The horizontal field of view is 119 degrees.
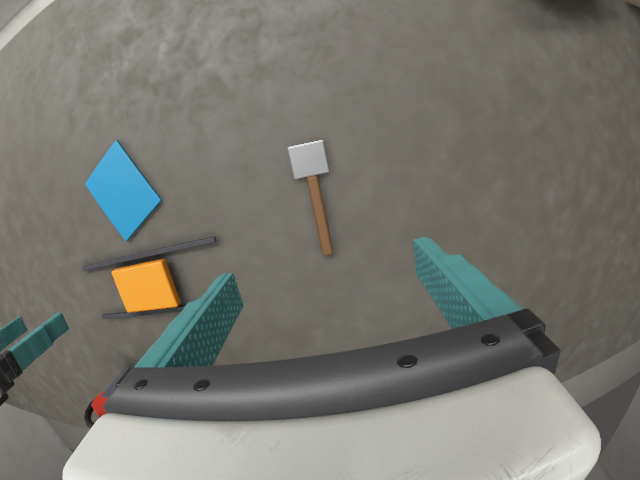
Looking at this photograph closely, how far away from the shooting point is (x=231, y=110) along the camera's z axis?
17.31 inches

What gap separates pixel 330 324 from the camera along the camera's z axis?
1.764 feet

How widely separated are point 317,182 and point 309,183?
1.2cm

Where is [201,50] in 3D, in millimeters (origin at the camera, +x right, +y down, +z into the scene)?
(-194, -310, 410)

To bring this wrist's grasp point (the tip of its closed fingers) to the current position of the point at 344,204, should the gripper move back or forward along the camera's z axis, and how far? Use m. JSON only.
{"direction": "forward", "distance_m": 0.292}

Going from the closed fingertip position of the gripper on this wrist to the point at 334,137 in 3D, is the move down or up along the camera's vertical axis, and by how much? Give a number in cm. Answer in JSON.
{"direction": "up", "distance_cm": 17.7}

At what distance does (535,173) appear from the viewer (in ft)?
1.470

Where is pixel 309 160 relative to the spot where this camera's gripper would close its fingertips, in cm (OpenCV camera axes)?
(-1.9, -14.1, 26.7)

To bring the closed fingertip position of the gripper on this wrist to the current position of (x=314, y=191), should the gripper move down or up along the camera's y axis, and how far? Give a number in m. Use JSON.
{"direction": "up", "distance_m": 0.094}

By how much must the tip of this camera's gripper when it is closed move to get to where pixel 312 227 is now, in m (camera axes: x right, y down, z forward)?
(-0.015, -0.041, 0.304)

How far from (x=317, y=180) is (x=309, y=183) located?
1.3 centimetres

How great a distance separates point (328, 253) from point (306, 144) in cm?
17.3

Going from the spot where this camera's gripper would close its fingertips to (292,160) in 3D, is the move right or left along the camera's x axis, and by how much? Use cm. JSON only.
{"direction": "left", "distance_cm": 4.4}

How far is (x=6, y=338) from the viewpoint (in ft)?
0.822

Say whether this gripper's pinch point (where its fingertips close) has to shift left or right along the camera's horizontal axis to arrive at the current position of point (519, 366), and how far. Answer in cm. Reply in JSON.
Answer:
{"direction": "right", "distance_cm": 3.9}

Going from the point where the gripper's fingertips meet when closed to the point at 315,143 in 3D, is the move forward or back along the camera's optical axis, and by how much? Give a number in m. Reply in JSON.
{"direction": "forward", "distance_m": 0.260}

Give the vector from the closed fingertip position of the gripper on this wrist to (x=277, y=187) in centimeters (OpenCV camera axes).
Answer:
(-6.9, -10.3, 28.8)

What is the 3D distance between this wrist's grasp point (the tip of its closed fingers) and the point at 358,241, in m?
0.315

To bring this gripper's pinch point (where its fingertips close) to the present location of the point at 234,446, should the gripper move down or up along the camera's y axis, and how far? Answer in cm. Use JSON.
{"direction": "down", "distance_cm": 1.7}

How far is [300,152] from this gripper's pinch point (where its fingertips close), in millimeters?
307
